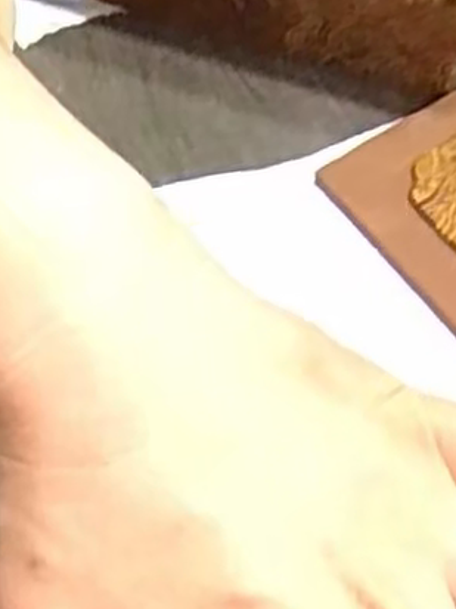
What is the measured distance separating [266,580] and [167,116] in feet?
0.578

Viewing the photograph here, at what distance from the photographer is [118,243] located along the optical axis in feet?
0.724

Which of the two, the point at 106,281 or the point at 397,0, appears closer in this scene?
the point at 106,281

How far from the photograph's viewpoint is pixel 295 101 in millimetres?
354

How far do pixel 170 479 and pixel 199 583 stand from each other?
0.020 meters

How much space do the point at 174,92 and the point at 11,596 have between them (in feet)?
0.605

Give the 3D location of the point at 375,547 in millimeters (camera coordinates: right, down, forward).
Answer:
(29, 48, 224)

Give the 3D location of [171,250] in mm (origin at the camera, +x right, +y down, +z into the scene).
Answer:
(-12, -11, 226)

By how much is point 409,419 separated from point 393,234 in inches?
3.51

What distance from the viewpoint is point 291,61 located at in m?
0.351

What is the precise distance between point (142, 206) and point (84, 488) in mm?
59

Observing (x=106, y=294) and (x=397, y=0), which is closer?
(x=106, y=294)

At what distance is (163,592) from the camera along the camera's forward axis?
21.6 centimetres

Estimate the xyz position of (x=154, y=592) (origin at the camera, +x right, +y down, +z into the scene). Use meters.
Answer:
(-0.015, 0.055, 0.216)

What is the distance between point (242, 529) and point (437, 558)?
4.2 cm

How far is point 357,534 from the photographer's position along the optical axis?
223 mm

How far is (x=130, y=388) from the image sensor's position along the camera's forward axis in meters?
0.214

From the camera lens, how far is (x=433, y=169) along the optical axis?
1.056 ft

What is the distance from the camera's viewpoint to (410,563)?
226 millimetres

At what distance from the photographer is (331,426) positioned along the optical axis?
0.753 ft
